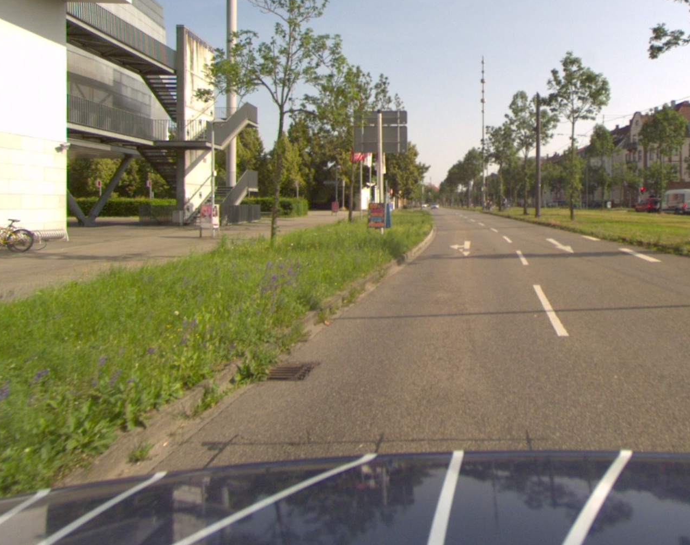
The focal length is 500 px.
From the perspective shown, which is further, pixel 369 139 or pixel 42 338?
pixel 369 139

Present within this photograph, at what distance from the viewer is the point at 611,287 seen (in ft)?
26.5

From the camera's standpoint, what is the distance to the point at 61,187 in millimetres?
19680

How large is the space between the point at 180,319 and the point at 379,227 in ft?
40.8

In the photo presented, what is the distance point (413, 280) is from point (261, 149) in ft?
218

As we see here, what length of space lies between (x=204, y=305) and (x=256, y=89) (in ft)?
24.6

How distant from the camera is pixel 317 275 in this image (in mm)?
8459

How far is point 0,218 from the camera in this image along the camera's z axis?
17.4m

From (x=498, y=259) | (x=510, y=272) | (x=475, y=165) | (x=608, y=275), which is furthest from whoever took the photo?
(x=475, y=165)

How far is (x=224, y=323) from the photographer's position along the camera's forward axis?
627cm

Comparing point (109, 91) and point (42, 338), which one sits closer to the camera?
point (42, 338)

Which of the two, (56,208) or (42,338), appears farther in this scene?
(56,208)

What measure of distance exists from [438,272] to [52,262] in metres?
9.67

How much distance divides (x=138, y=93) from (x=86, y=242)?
14291 mm

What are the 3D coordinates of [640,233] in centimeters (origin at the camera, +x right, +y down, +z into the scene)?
(1061, -125, 1581)

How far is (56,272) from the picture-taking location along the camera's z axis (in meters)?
12.7

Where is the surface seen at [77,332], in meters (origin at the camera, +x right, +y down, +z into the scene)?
(-2.64, 0.57, 6.13)

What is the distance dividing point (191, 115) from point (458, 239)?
56.1 feet

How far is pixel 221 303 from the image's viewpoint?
7155 millimetres

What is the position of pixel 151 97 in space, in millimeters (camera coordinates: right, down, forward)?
(-10996, -10613, 32090)

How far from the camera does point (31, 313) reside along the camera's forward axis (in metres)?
6.85

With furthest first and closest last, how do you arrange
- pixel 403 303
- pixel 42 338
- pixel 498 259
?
pixel 498 259
pixel 403 303
pixel 42 338

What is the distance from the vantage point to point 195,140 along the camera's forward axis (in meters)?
28.8
